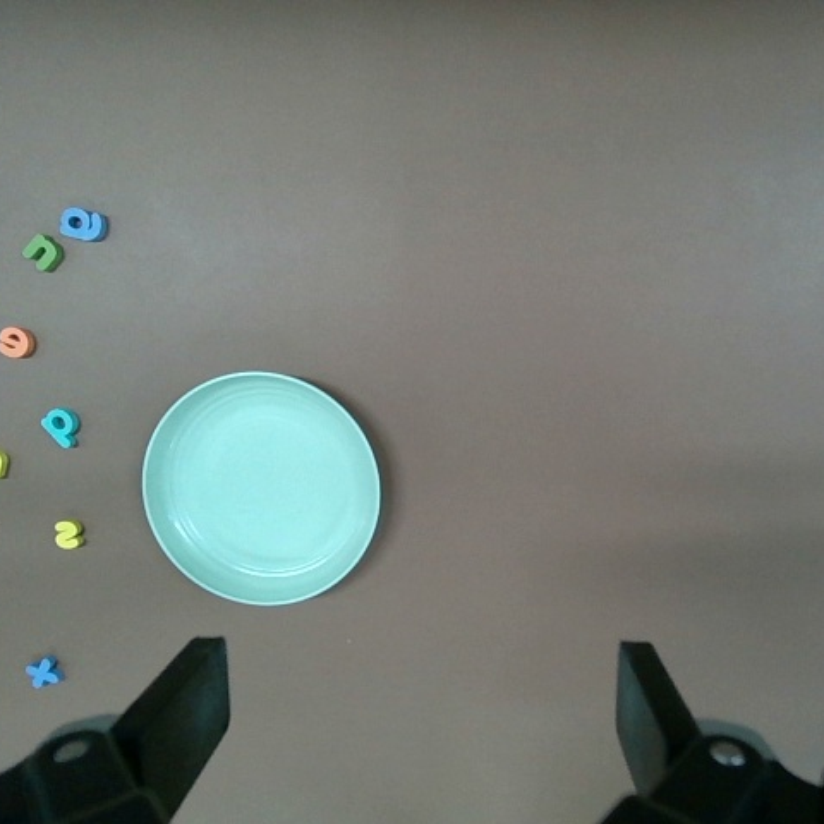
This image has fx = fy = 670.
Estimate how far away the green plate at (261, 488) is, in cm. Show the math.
Physical span ≈ 19.8 cm
Edges: (143, 488), (380, 488)
Span in pixels = 380 - 143 = 237 px
Distance = focal length * physical span / span in pixels = 670 * 19.8 / 237 = 56.0 cm
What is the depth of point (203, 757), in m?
0.135
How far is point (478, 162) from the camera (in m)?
0.535
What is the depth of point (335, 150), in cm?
53.5
